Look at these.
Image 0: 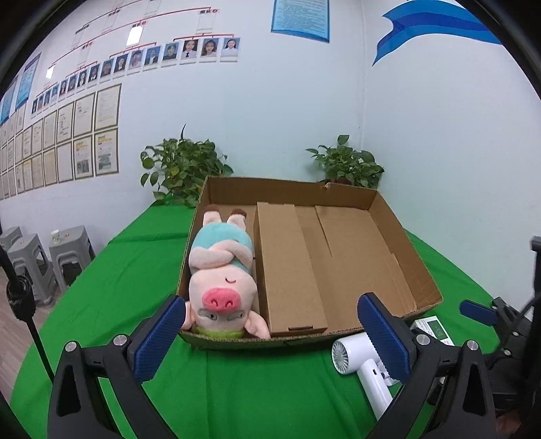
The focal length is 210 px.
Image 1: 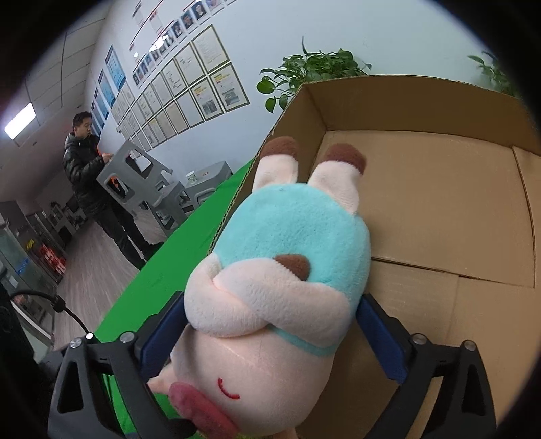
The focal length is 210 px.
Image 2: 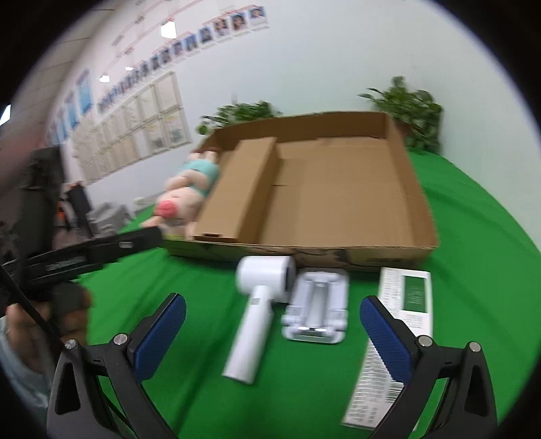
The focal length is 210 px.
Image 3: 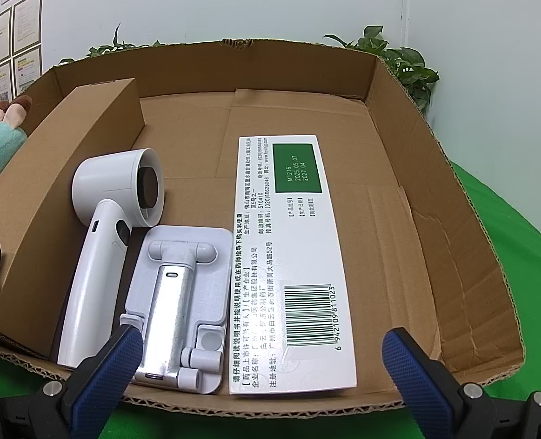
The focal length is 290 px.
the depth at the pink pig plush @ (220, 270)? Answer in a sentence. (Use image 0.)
The camera sees the pink pig plush @ (220, 270) at a depth of 298 millimeters.
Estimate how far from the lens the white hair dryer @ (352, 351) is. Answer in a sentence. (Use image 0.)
The camera's distance to the white hair dryer @ (352, 351) comes out to 241 millimeters.
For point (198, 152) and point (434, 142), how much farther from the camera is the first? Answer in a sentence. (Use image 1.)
The distance from the camera to point (198, 152) minus the distance to point (434, 142) comes out to 1626 millimeters.
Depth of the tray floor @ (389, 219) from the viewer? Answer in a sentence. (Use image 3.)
The tray floor @ (389, 219) has a depth from the camera of 226 millimeters.
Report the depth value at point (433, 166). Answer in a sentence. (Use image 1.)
The camera is separated from point (433, 166) by 164 millimeters.
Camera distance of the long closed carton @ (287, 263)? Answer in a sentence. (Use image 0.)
In camera coordinates, the long closed carton @ (287, 263) has a depth of 355 millimeters.
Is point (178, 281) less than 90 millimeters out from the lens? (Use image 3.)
No
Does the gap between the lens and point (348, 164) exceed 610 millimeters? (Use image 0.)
Yes
